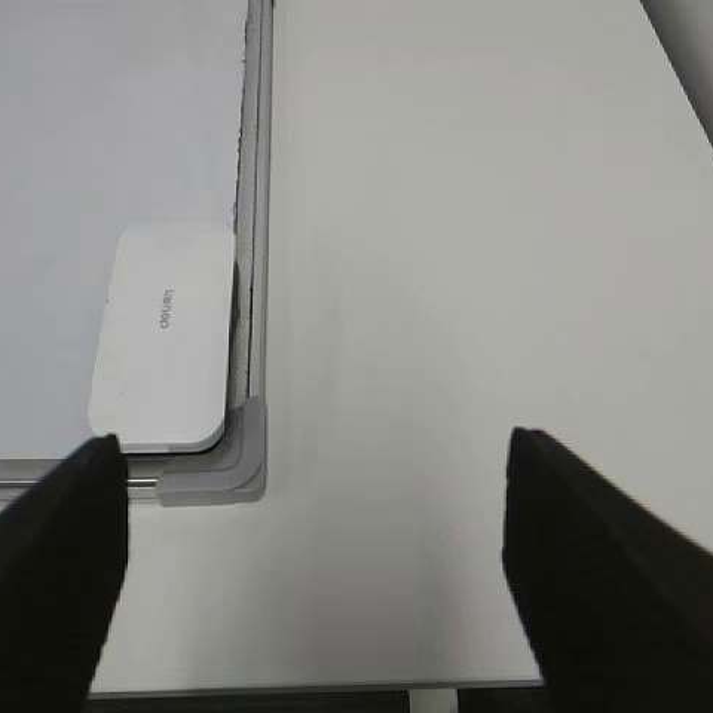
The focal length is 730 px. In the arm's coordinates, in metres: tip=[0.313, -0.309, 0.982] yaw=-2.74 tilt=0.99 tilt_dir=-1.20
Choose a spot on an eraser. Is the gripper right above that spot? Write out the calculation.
Eraser: at (162, 339)
Where the gripper would land: (288, 664)
Gap right in the picture ≈ -0.060 m
Gap up in the picture ≈ 0.136 m
Picture right, in the arm's axes = (cos(yaw), sin(yaw)) = (cos(-2.74), sin(-2.74)) = (-0.920, -0.391)
Picture up, in the arm's axes = (-sin(yaw), cos(yaw)) = (0.391, -0.920)
Move = gap right * picture right + gap up * picture up = -0.060 * (-0.920, -0.391) + 0.136 * (0.391, -0.920) = (0.108, -0.102) m
Goal = tip + move = (0.313, -0.309) + (0.108, -0.102) = (0.421, -0.411) m
Distance to move = sqrt(0.108^2 + (-0.102)^2) = 0.149 m
Lined up (within 0.02 m)? 0.149 >= 0.02, so no
